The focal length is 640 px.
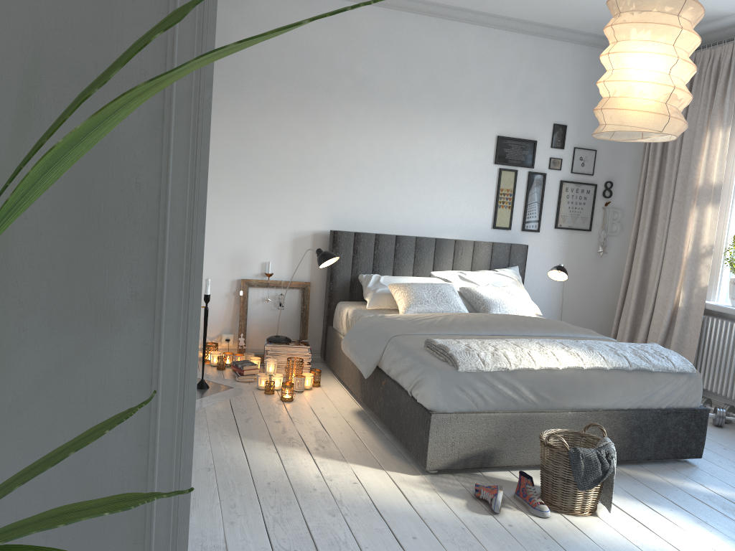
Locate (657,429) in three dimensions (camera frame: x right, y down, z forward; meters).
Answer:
(1.54, 0.75, 3.37)

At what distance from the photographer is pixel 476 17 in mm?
4966

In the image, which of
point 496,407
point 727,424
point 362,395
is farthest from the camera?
point 727,424

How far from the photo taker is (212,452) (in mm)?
3089

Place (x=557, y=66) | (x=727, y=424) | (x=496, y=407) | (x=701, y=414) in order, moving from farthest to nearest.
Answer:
(x=557, y=66) → (x=727, y=424) → (x=701, y=414) → (x=496, y=407)

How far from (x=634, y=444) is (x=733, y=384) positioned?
1.76m

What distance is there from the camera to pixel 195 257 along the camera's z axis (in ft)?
3.44

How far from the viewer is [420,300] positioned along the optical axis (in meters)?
4.32

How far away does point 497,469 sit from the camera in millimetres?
3181

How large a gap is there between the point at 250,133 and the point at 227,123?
0.58 ft

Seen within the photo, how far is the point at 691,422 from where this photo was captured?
343 cm

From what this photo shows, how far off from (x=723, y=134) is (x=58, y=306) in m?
4.87

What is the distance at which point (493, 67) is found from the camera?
5145mm

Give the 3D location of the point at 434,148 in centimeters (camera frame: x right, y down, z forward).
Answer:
(54, -111, 510)

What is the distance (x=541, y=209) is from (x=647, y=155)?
97 centimetres

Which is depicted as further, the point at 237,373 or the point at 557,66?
the point at 557,66

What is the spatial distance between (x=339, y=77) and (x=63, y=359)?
415cm

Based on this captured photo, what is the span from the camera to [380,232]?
507cm

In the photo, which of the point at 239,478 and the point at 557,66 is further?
the point at 557,66

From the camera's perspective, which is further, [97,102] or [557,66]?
[557,66]

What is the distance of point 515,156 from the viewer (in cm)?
531

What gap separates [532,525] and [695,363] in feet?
9.62

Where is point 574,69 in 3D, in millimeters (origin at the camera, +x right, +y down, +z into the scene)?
(1745, -1837, 5362)
